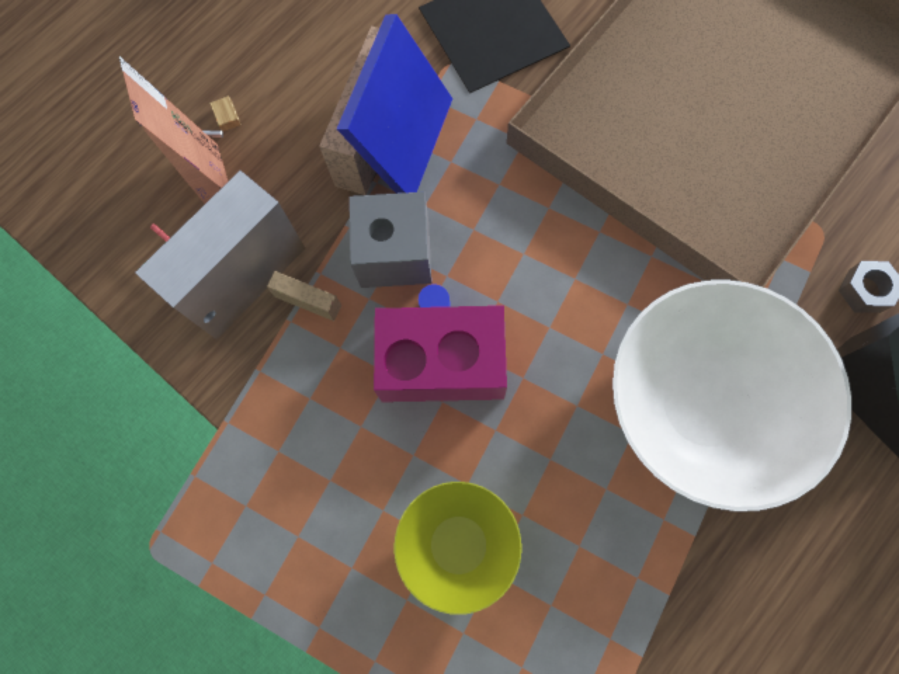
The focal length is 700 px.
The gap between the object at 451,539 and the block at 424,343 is 6.9 centimetres.
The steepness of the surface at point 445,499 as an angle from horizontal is 60°.
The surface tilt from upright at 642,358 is 43°.
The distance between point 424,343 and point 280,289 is 13.5 centimetres.
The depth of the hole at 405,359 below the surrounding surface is 1.2 centimetres.
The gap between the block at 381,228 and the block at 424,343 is 3.6 centimetres.
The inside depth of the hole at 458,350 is 0.8 centimetres.
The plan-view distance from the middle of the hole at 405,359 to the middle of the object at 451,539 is 14.4 centimetres.
